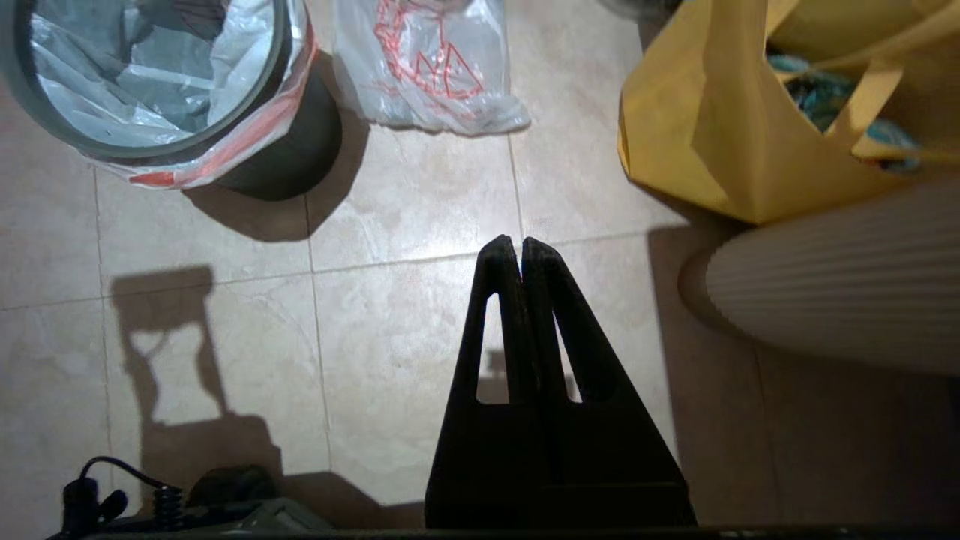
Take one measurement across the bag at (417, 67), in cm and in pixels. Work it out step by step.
Physical size ≈ 24.9 cm
Opposite edges: (334, 67), (508, 67)
Size in pixels = 508 − 334 = 174 px
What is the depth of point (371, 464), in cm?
66.8
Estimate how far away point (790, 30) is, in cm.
48.4
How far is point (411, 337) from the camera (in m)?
0.68
